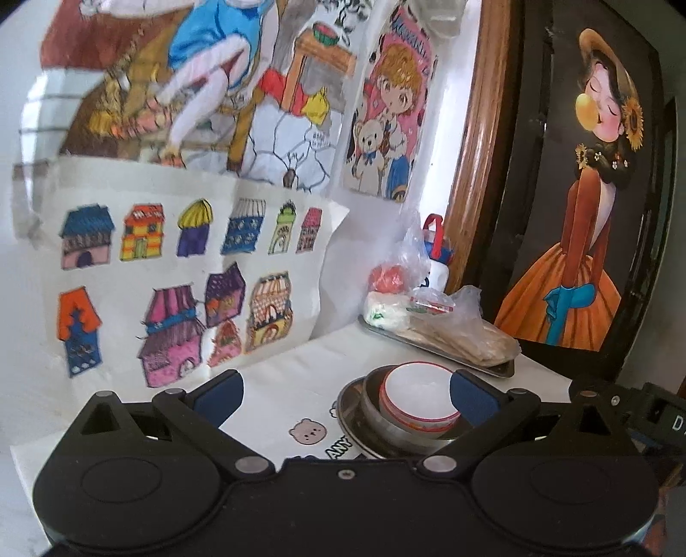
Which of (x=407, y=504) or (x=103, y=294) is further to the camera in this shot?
(x=103, y=294)

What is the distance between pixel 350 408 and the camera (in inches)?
12.74

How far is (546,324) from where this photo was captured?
0.96 m

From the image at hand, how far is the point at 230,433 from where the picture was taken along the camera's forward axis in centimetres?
28.0

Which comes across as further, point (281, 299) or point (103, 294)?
point (281, 299)

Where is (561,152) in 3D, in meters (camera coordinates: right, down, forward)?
(0.681, -0.454, 0.771)

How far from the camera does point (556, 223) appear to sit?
2.778 ft

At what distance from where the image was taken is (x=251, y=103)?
271 mm

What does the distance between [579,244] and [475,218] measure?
0.54 metres

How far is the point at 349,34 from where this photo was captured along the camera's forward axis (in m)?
0.33

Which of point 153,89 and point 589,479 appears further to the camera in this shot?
point 153,89

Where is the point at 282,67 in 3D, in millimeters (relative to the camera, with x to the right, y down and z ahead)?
(-68, -247, 279)

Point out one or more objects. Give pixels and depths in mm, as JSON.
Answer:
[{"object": "white bowl", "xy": [418, 396], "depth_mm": 303}, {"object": "steel bowl", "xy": [373, 411], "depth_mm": 280}]

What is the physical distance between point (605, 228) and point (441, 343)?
88.1cm

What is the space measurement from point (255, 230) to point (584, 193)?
104.5cm

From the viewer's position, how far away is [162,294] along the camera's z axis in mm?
268

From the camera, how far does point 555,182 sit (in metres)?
0.80

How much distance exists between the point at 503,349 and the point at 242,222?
0.47 meters
